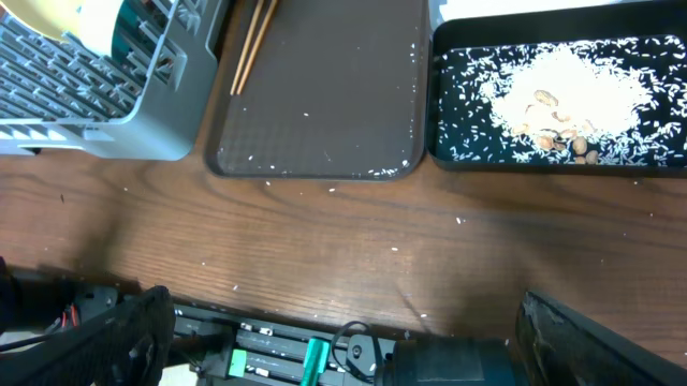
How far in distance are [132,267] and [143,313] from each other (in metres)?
0.456

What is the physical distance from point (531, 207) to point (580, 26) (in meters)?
0.216

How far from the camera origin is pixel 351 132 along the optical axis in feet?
1.440

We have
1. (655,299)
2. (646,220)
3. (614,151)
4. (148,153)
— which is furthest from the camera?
(148,153)

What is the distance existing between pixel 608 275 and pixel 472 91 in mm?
233

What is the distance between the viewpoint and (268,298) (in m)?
0.399

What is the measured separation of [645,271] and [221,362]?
0.420 metres

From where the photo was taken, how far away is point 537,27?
395 millimetres

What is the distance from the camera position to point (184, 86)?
49.0cm

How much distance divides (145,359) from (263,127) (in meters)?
0.423

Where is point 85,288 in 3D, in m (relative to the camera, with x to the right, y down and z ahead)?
(-0.335, 0.128, 0.453)

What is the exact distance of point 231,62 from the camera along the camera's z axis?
54.1 centimetres

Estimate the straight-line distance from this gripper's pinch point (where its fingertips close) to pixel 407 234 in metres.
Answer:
0.293

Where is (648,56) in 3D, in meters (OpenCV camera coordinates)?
(0.327, -0.143, 0.366)

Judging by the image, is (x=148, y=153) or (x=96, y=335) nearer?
(x=96, y=335)

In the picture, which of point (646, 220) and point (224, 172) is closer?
point (646, 220)

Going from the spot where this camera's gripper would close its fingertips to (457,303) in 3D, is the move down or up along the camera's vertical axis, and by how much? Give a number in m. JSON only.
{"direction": "down", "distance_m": 0.076}

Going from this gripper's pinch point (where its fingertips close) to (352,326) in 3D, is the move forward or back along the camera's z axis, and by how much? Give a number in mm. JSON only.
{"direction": "forward", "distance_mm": 268}

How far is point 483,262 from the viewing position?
34.8 cm

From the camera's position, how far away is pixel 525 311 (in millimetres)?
92

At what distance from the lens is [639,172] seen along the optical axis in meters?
0.325

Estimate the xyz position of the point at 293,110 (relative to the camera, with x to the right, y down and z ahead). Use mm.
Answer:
(-64, -110, 476)

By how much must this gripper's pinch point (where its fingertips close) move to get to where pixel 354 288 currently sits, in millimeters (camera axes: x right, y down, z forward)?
(16, 70, 280)

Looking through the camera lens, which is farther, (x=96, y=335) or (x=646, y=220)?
(x=646, y=220)

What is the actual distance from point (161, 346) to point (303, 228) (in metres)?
0.326

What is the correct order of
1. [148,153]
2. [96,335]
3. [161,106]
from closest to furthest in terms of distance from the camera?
[96,335]
[161,106]
[148,153]

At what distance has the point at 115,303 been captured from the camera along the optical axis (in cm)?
42.2
